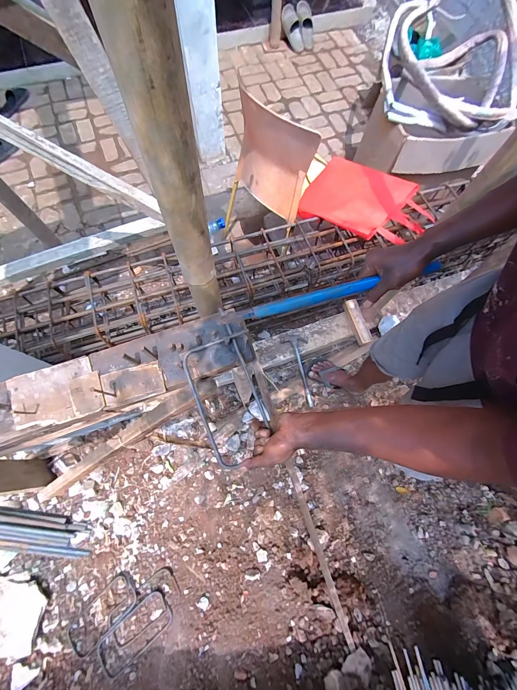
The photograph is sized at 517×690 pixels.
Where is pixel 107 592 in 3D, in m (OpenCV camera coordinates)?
(-0.525, 0.859, 1.009)

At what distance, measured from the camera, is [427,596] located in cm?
88.5

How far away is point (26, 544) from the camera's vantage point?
1.506ft

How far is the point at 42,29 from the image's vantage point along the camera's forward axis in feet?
2.50

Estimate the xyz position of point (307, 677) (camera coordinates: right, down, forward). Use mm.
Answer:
(142, 970, 849)

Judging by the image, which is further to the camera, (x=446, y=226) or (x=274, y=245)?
(x=274, y=245)

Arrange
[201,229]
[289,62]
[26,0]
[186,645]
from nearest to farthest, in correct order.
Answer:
[201,229]
[26,0]
[186,645]
[289,62]

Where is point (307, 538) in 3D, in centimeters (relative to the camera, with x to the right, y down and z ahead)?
(17.4, 69.1, 103.7)

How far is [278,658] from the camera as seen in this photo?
34.31 inches

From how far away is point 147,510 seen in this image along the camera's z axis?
1.12 m

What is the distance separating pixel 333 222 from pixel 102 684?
1.68 meters

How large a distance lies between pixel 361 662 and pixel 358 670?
0.065 feet

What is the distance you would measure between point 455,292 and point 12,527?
911 mm

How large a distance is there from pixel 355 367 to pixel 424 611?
2.745ft

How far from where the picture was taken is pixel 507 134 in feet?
4.22

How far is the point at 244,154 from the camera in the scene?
1142 millimetres

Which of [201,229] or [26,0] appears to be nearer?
[201,229]

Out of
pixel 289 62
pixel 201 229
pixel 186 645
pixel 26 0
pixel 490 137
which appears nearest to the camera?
pixel 201 229

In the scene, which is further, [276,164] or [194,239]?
[276,164]

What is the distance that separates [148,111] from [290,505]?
120.3cm

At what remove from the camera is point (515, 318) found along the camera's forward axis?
0.910ft

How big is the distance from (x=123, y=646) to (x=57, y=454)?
686 millimetres

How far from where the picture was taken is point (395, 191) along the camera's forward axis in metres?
1.08
